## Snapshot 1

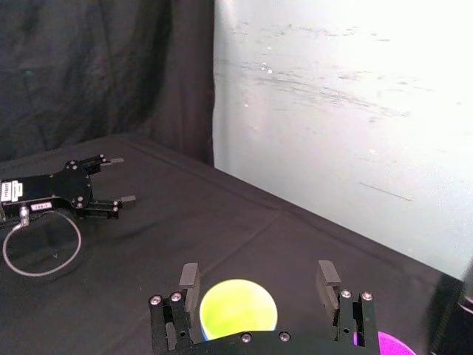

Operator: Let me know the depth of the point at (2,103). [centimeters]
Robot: 64.3
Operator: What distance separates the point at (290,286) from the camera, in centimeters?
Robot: 38.1
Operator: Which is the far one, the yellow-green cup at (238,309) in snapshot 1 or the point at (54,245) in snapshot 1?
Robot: point at (54,245) in snapshot 1
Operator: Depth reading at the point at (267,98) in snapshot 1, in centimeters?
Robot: 83.1
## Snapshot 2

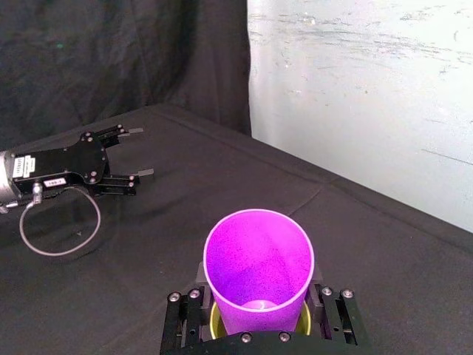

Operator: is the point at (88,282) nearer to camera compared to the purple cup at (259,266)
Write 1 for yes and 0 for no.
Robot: 0
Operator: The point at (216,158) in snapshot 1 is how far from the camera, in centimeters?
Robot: 108.8
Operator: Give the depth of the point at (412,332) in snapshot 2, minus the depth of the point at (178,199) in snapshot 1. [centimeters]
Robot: -30.0
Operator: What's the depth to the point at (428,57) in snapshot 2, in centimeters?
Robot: 52.6
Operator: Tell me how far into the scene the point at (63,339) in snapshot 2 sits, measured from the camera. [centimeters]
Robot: 27.8
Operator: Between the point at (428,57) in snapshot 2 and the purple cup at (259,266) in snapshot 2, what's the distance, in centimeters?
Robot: 54.9
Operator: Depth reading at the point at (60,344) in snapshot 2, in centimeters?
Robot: 27.4
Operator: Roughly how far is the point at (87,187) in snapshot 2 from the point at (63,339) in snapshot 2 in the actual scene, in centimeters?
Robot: 15.7
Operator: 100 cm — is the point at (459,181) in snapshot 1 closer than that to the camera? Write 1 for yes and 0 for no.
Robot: 1
